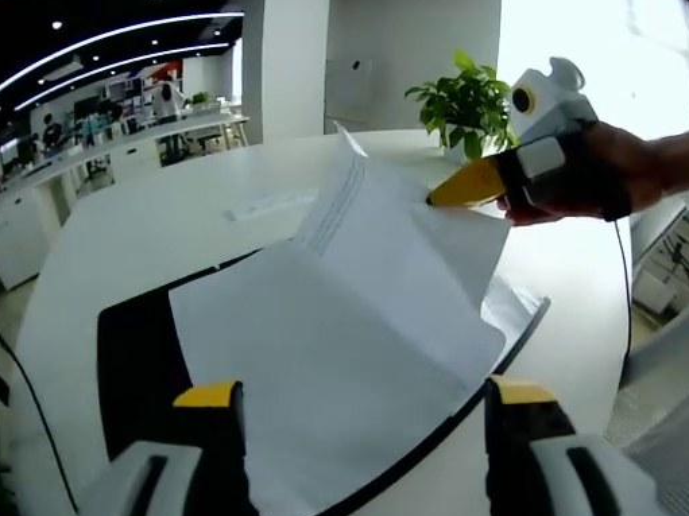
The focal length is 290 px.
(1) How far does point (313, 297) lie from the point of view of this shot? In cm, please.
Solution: 29.7 cm
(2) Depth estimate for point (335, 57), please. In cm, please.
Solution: 301.1 cm
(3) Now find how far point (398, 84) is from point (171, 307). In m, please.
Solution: 3.097 m
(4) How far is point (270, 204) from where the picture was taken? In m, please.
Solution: 0.514 m
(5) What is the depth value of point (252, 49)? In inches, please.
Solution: 85.1 in
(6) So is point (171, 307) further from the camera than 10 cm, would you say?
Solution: yep
